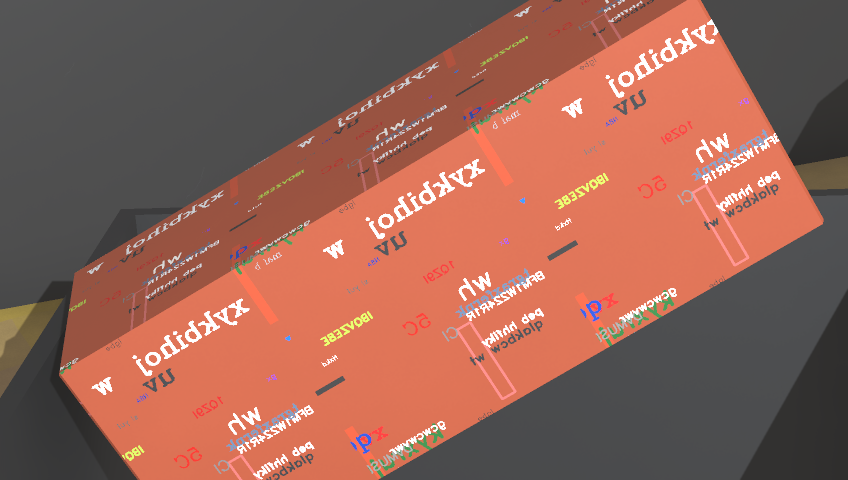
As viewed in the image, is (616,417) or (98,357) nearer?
(98,357)

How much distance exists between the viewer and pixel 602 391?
27.80 inches

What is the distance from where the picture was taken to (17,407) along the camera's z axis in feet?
1.837

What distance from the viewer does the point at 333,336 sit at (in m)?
0.562

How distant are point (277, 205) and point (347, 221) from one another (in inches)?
1.26

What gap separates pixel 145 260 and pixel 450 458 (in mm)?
166

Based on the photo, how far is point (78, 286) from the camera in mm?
609

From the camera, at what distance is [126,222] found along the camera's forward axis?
27.22 inches

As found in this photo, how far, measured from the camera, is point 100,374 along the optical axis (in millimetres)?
559

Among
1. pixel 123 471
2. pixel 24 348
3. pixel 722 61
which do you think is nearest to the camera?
pixel 722 61

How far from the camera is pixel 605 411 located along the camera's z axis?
70.9cm

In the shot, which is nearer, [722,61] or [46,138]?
[722,61]

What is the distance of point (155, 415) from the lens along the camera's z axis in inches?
22.26

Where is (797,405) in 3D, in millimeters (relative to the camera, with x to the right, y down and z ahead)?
(123, 55, 702)

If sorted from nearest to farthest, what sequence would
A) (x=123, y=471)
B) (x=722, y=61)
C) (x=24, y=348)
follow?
(x=722, y=61), (x=123, y=471), (x=24, y=348)

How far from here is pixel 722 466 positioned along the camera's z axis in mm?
712

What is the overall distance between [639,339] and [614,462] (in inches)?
1.80

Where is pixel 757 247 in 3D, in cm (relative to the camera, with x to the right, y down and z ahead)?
(8.9, 0.2, 56.4)

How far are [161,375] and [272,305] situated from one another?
0.116 ft

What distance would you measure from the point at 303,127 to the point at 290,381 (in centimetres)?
55.8

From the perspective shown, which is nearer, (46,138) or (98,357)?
(98,357)

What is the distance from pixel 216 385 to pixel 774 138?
161mm

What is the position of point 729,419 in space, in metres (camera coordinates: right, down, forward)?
(0.102, 0.060, 0.706)
